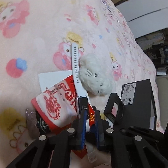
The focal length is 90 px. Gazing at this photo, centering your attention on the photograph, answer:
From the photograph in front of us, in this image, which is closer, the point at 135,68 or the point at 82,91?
the point at 82,91

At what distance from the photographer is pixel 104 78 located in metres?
0.18

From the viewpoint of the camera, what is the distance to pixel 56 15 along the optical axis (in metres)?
0.15

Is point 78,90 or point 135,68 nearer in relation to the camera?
point 78,90

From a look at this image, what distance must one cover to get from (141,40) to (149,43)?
0.638ft

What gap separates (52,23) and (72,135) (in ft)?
0.62

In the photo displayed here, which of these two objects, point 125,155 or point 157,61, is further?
point 157,61

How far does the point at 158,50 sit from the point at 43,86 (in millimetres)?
2259

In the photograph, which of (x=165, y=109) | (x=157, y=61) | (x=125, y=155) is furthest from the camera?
(x=157, y=61)

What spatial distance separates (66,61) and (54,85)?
0.164 feet

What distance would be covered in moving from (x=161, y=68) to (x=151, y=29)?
3.291 ft

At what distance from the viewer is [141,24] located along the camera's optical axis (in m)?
1.22

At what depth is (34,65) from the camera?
0.12m

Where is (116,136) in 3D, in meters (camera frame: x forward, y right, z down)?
(0.060, 0.025, 0.041)

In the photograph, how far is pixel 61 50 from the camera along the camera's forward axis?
154mm

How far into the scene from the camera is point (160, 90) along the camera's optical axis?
1.01 m

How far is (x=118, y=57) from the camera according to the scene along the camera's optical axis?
0.34 metres

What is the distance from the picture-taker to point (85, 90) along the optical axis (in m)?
0.17

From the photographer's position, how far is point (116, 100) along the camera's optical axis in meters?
0.24

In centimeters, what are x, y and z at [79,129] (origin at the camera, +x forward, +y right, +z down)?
(7.4, -0.5, 4.0)

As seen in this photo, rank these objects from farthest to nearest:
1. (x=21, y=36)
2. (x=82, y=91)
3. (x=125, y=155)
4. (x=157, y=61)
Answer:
(x=157, y=61) → (x=82, y=91) → (x=21, y=36) → (x=125, y=155)

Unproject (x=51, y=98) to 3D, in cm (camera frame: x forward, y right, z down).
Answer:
(12.5, -4.7, 2.0)

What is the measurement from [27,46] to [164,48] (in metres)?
2.30
